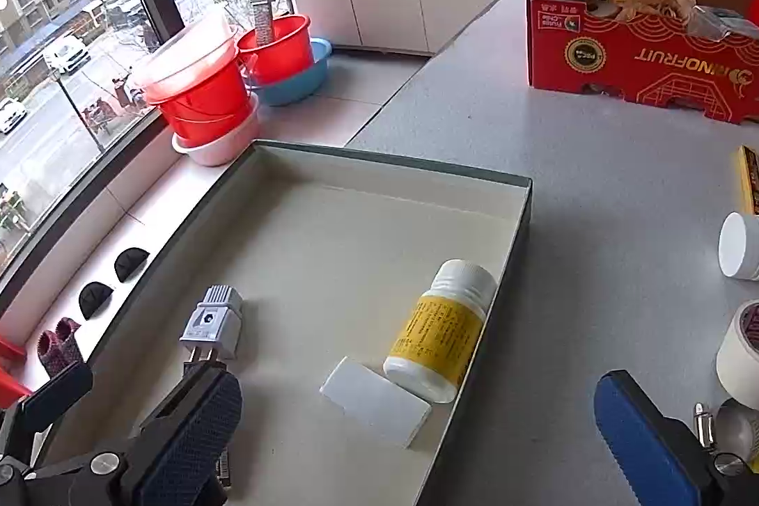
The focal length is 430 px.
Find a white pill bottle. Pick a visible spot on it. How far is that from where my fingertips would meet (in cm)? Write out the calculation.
Where the fingertips would meet: pixel (420, 367), depth ≈ 12.9 cm
White pill bottle: pixel (433, 349), depth ≈ 17.6 cm
Forward = object depth − fingertip depth = 17.6 − 12.9 = 4.7 cm
Right of the fingertips ≈ 0.6 cm
Down from the fingertips ≈ 0.5 cm
Straight-line distance = √(forward² + right² + down²) = √(4.7² + 0.6² + 0.5²) = 4.8 cm
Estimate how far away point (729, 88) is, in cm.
27.0
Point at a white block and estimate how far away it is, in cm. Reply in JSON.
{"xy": [368, 397], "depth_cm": 18.9}
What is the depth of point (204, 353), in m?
0.214
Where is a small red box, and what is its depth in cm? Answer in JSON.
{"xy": [642, 60], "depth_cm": 28.9}
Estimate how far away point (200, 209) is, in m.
0.264
